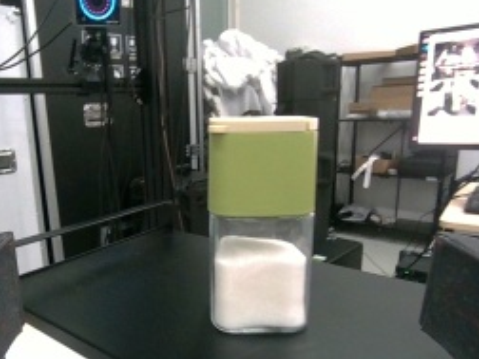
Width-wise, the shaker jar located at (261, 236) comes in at six centimetres.
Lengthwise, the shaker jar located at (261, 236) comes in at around thirteen centimetres.
